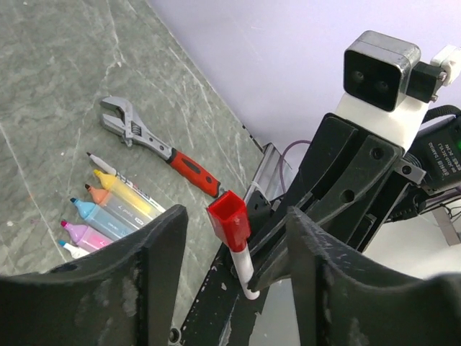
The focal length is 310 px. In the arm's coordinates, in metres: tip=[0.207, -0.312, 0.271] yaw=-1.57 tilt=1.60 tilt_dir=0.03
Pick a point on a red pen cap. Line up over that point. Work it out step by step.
Red pen cap: at (227, 212)
Where the gripper would land: (32, 317)
Offset right in the image ~ -0.014 m (as if seen from straight overhead; perspective puts the point's pixel right of the landing spot)
Offset up in the image ~ -0.013 m (as if seen from straight overhead; perspective puts the point's pixel above the landing spot)
Image right, in the arm's axes = (cos(yaw), sin(yaw)) = (cos(-1.57), sin(-1.57)) = (0.001, -1.000)
Image up, in the arm's axes = (-sin(yaw), cos(yaw)) = (1.000, 0.001)
Move = offset right * image right + offset up * image up = -0.014 * (0.001, -1.000) + (-0.013) * (1.000, 0.001) = (-0.013, 0.014) m
New position = tip + move = (0.207, -0.312) + (-0.013, 0.014) = (0.194, -0.298) m
Length of the move = sqrt((-0.013)**2 + 0.014**2) = 0.019 m
Already lined up (within 0.02 m)? 0.019 < 0.02, so yes
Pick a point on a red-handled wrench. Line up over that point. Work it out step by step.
Red-handled wrench: at (125, 124)
Where the gripper would land: (32, 317)
Offset right in the image ~ 0.003 m
Offset up in the image ~ 0.252 m
Image right, in the arm's axes = (cos(yaw), sin(yaw)) = (cos(-1.57), sin(-1.57)) = (0.001, -1.000)
Image up, in the arm's axes = (-sin(yaw), cos(yaw)) = (1.000, 0.001)
Move = offset right * image right + offset up * image up = 0.003 * (0.001, -1.000) + 0.252 * (1.000, 0.001) = (0.252, -0.003) m
New position = tip + move = (0.207, -0.312) + (0.252, -0.003) = (0.459, -0.315) m
Length of the move = sqrt(0.252**2 + (-0.003)**2) = 0.252 m
Already lined up (within 0.02 m)? 0.252 >= 0.02, so no
